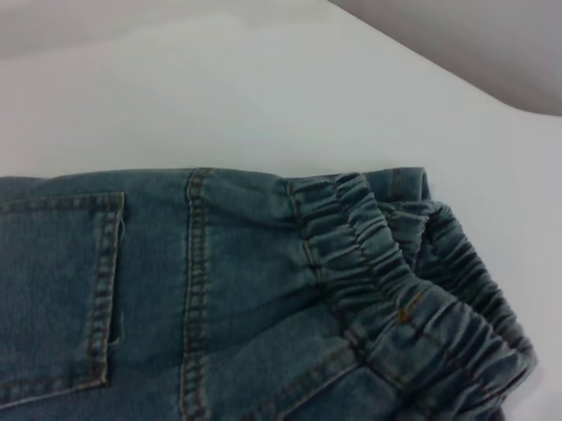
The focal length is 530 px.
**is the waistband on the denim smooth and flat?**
no, it's gathered and elastic-looking

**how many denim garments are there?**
just one

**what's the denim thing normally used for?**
wearing as clothing

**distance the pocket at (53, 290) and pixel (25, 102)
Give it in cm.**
18 centimeters.

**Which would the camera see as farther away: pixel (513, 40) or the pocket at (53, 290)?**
Pixel (513, 40).

